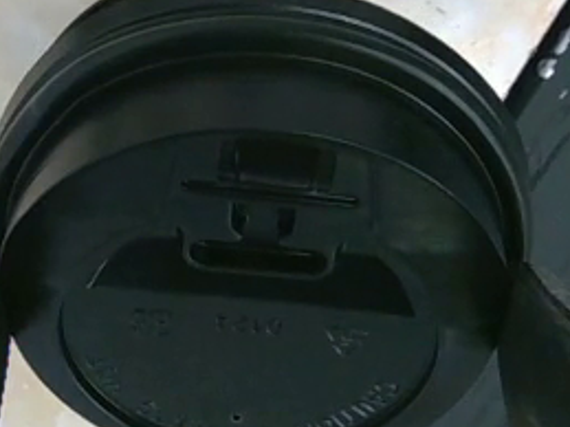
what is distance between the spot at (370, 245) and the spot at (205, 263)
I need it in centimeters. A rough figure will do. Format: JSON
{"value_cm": 2}
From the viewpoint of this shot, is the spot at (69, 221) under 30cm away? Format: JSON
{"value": true}
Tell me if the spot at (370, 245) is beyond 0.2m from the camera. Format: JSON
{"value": false}
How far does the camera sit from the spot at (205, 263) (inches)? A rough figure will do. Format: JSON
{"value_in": 5}
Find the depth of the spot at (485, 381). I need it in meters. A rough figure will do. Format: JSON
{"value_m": 0.32}
